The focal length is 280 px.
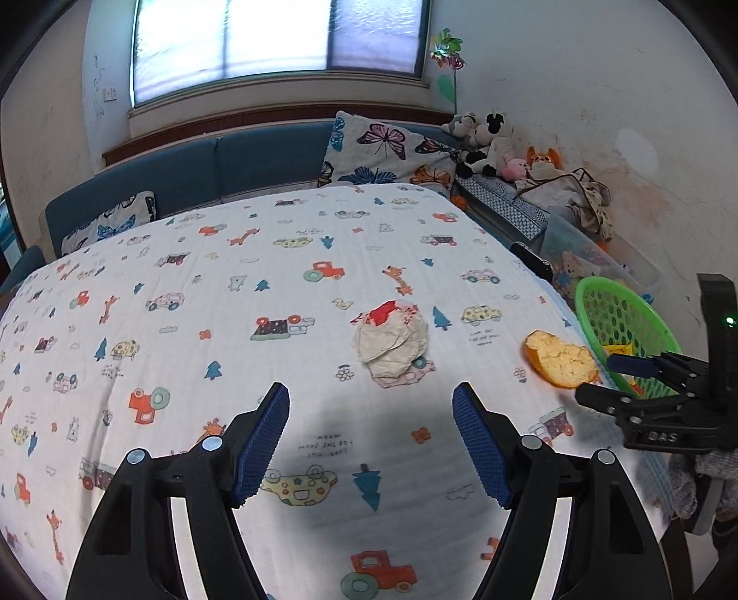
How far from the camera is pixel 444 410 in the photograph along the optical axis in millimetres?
199

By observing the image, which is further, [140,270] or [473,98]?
[473,98]

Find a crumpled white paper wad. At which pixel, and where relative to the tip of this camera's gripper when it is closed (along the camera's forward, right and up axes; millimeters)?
(392, 342), offset (63, 17, 16)

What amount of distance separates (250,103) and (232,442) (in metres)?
1.922

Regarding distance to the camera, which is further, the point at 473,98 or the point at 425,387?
the point at 473,98

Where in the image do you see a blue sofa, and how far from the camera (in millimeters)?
[258,162], 995 millimeters

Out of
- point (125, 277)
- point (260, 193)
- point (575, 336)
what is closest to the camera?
point (575, 336)

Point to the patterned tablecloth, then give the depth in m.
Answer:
(231,300), 0.266 m

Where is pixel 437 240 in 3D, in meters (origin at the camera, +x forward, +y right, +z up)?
(0.379, 0.097, 0.103)

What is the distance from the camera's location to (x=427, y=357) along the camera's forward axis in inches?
9.25

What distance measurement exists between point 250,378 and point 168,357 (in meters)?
0.089

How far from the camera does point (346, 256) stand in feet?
1.090

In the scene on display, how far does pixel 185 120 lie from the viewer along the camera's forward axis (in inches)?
46.25

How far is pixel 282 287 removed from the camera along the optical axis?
0.934 ft

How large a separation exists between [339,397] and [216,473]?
144mm

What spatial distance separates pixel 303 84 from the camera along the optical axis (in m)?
1.308

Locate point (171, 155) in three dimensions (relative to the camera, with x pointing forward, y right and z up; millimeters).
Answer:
(837, -824, 666)

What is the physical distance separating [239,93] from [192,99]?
0.310m

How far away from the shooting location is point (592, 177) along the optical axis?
0.707m

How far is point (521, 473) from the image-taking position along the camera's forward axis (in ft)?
0.208
